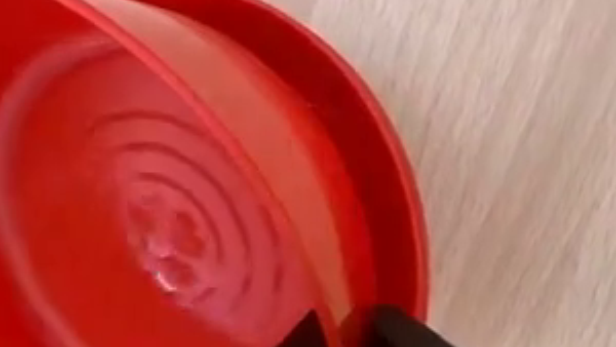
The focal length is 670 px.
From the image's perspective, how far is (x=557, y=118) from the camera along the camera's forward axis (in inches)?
6.83

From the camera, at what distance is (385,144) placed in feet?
0.446

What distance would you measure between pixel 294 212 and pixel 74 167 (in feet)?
0.239

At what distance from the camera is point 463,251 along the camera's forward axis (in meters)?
0.181

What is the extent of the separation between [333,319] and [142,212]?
0.225 feet

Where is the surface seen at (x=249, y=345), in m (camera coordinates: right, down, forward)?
(-0.013, 0.037, 0.141)

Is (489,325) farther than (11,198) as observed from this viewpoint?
Yes

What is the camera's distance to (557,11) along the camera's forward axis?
17.3 centimetres

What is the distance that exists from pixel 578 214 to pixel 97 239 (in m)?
0.118

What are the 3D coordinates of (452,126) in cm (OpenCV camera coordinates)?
(3.9, -1.3, 18.3)

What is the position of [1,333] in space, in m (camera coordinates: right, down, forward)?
(-0.071, 0.037, 0.149)

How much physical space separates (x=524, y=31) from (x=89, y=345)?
0.134 metres

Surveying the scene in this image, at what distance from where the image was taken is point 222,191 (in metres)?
0.135

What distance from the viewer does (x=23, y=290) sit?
0.152 m

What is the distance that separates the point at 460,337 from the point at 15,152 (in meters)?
0.123

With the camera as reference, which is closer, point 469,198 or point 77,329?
point 77,329

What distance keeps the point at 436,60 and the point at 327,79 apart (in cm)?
5.4

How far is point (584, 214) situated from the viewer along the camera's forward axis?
0.555 feet

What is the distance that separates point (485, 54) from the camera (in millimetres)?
180

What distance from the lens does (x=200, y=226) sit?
0.139m
